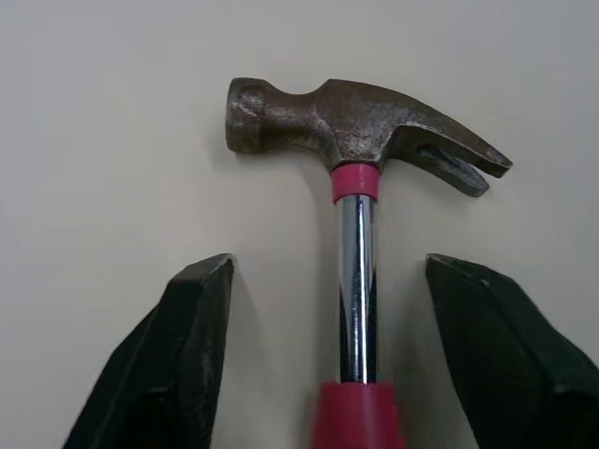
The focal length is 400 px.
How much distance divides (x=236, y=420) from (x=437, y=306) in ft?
0.182

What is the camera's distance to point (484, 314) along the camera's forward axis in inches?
2.95

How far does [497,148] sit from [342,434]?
0.088 m

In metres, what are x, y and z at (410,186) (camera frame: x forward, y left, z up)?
(0.111, -0.031, 0.011)

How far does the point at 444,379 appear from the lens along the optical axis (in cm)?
9.2

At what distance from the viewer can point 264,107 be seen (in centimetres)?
10.7

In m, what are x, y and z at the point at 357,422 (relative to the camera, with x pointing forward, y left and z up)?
(0.079, -0.012, -0.040)

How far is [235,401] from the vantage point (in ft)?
0.303

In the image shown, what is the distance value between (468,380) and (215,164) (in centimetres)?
8.3

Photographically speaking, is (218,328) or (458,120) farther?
(458,120)

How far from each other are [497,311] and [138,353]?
62mm

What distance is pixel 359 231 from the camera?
0.327 feet

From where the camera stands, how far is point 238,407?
0.302 feet

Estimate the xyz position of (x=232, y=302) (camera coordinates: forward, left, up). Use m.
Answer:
(0.101, 0.017, -0.020)

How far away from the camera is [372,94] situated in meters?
0.108

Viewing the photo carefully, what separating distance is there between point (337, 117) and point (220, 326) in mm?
61

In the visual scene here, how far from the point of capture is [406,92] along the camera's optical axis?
12.0 centimetres

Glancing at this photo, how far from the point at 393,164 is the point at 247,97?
0.044 m

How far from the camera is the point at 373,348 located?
89 millimetres
